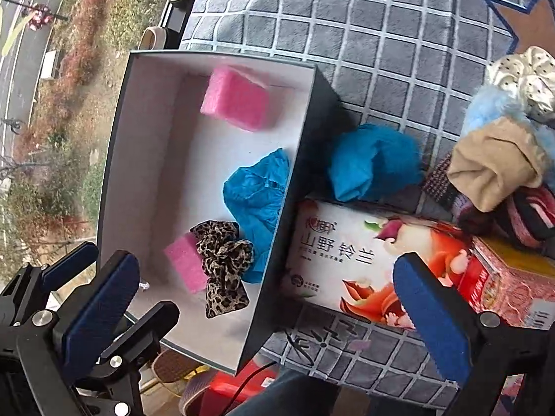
### Estimate the sponge near (x=237, y=100)'s real width, not how big it looks in the image. Answer in centimetres.
4.8 centimeters

### Which object lies further away from the lens, the sponge near (x=237, y=100) or the blue cloth near (x=373, y=160)?
the sponge

